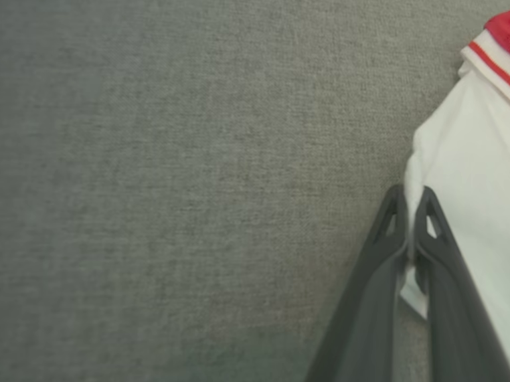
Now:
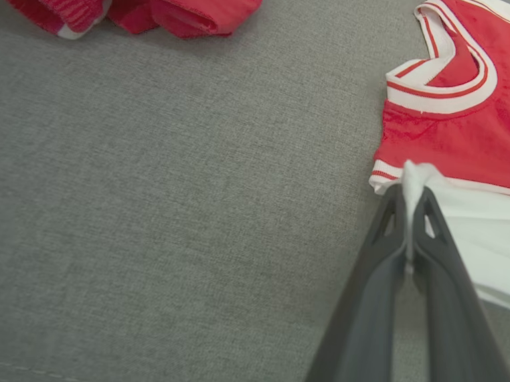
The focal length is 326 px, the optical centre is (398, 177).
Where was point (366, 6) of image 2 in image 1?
[143, 141]
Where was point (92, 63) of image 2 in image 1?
out of view
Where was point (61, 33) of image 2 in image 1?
out of view
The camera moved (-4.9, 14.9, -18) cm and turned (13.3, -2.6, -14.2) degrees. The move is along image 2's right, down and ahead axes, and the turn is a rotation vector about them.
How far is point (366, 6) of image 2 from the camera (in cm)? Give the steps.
In image 1: (143, 141)
Lens distortion: too large to triangulate
Estimated depth: about 29.3 cm
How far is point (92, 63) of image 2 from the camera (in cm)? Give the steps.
In image 1: out of view, so can't triangulate
Estimated depth: about 17.6 cm
